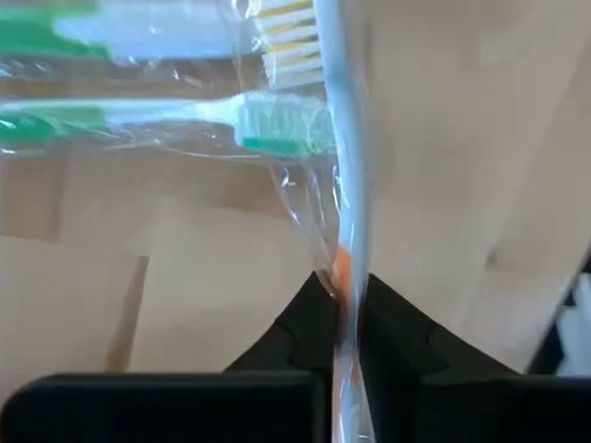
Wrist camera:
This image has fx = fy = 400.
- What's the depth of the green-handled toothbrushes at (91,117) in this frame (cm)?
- 11.1 centimeters
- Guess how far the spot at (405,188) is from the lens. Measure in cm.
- 14.5 centimeters
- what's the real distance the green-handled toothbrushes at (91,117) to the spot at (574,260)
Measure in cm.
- 20.2 centimeters
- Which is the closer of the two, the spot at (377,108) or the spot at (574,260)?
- the spot at (377,108)
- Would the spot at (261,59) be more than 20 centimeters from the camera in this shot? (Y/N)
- N
